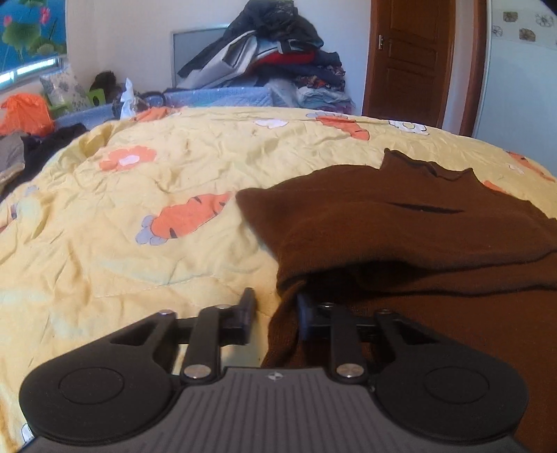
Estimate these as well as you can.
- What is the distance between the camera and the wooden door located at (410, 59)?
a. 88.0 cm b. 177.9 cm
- b.
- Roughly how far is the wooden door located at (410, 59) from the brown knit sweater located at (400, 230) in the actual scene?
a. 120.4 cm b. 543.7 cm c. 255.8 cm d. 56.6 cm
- c.
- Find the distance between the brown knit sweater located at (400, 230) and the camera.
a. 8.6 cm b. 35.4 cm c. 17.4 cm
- c.
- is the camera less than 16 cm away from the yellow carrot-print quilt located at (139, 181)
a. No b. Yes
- a.
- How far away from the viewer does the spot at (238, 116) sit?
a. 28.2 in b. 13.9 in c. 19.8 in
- c.
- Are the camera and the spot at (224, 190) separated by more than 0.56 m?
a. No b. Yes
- a.
